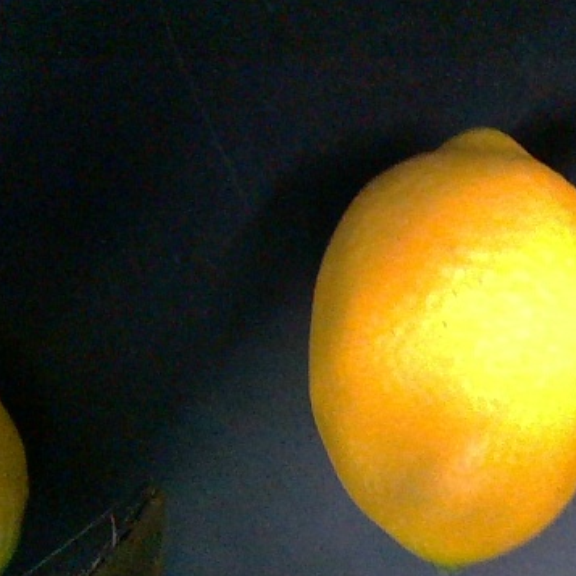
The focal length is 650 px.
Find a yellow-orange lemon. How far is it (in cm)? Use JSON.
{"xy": [463, 344], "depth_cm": 10.3}
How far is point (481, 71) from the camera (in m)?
0.15
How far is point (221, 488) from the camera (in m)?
0.18
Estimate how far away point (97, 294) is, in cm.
18.2
